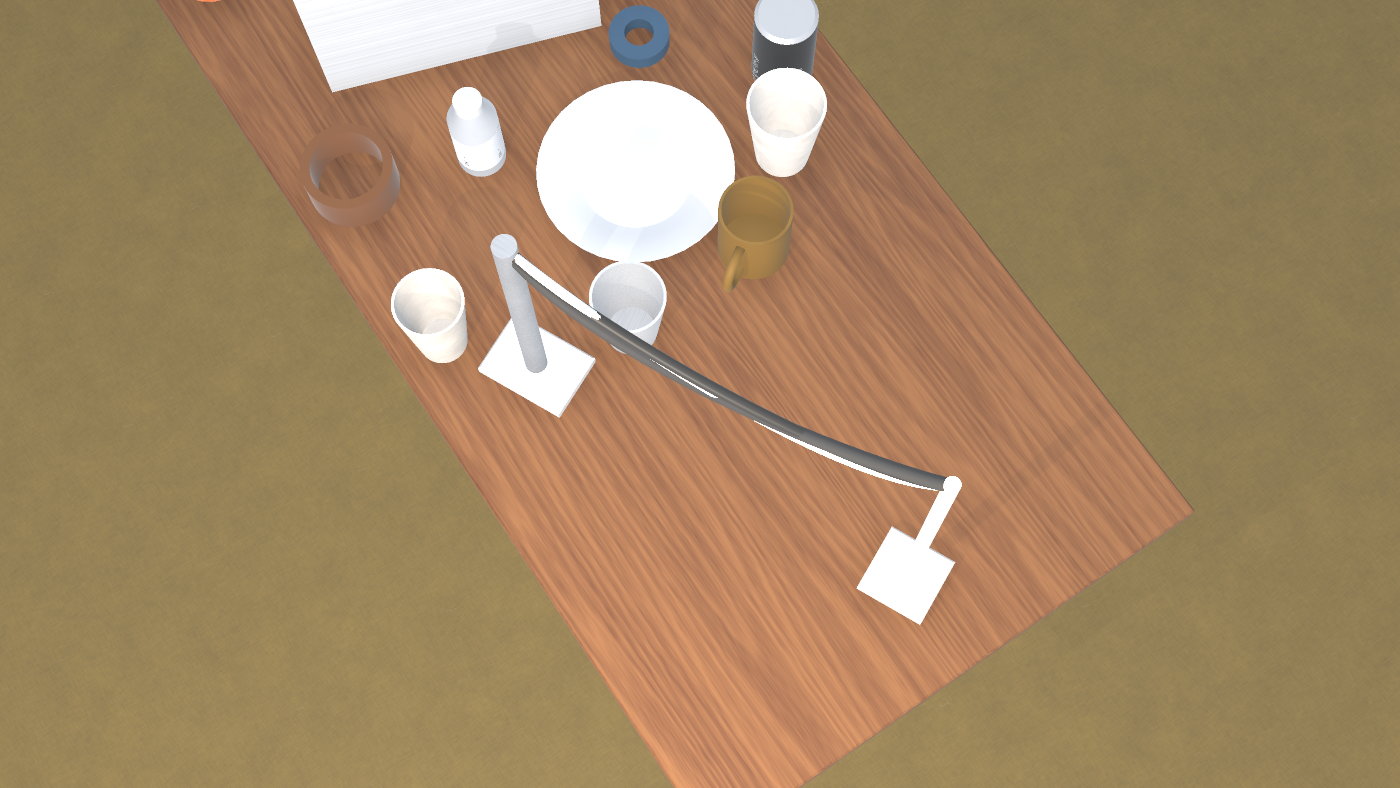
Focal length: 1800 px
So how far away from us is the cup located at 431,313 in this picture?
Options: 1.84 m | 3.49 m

1.84 m

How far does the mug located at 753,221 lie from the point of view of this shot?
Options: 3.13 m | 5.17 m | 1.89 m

1.89 m

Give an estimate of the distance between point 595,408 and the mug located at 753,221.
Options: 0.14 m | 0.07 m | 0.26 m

0.26 m

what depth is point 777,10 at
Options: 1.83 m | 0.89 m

1.83 m

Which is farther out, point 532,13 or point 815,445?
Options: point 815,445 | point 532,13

point 532,13

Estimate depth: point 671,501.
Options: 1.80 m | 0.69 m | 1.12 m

1.80 m

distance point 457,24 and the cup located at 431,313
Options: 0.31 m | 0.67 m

0.31 m

